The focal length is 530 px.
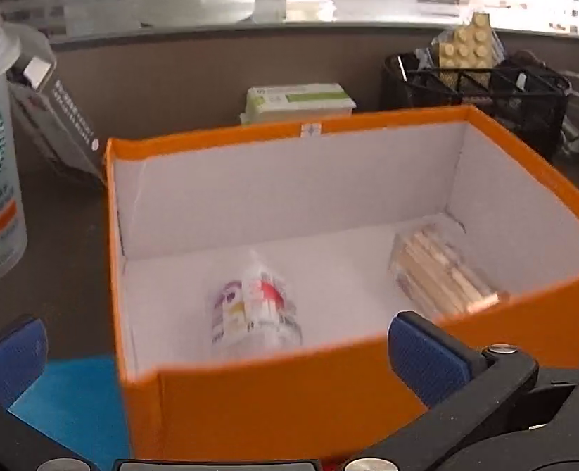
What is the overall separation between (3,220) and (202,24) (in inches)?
10.12

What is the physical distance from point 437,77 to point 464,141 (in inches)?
3.34

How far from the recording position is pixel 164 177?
0.36m

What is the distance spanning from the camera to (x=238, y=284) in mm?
309

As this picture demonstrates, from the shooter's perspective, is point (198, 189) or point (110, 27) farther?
point (110, 27)

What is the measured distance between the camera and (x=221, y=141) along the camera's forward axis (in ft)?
1.16

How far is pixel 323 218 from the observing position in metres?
0.43

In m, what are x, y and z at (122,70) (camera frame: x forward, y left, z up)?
(0.457, 0.155, 0.155)

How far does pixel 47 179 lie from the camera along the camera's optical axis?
48.2cm

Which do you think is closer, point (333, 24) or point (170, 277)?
point (170, 277)

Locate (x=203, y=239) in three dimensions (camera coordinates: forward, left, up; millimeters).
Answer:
(402, 66, -3)

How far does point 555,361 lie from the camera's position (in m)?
0.29

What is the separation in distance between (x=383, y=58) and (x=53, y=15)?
1.085 feet

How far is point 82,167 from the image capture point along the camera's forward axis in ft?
1.43

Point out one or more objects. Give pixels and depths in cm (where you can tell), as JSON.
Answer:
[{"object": "clear jar", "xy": [255, 313]}, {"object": "clear stick case", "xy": [443, 275]}, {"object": "orange box", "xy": [360, 381], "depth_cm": 22.2}]

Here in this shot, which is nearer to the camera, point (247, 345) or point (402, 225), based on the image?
point (247, 345)

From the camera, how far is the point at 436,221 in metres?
0.46

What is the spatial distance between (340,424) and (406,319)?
129mm
